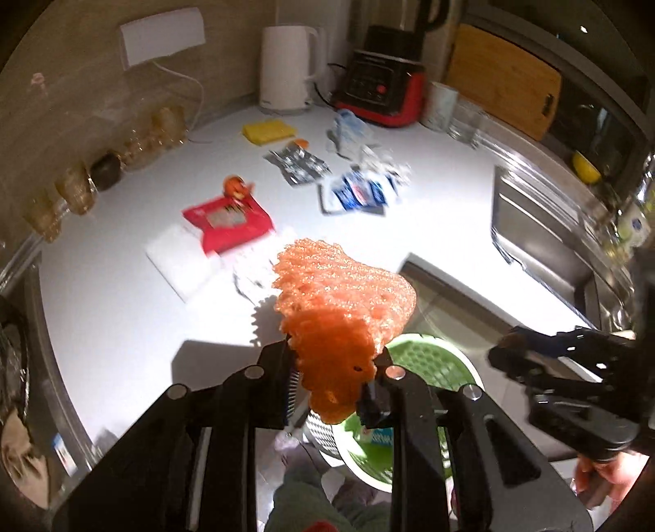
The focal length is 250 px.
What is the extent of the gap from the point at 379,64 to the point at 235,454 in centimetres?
67.3

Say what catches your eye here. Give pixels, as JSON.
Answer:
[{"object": "orange foam net", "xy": [342, 311]}, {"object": "green basket", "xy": [430, 368]}]

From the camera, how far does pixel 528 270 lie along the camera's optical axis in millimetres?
301

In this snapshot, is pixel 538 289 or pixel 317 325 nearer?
pixel 317 325

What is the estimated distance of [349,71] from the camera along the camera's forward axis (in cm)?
49.6

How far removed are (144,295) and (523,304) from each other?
48.2 cm

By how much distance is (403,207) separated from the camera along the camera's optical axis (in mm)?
353

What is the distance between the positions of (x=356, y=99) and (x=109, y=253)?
0.61 meters

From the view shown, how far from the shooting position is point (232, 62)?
0.47 m

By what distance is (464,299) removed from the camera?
289mm

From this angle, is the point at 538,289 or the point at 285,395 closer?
the point at 285,395

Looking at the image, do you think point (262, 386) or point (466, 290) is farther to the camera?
point (466, 290)

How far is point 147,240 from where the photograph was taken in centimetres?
28.5

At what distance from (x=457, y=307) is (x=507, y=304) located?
7.3 cm

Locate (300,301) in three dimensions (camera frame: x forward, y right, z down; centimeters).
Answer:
(10.4, -0.9, 1.4)

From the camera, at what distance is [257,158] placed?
414mm

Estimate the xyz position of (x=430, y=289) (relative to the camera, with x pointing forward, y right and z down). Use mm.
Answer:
(288, 131, 28)

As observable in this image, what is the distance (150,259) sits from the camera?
266 millimetres
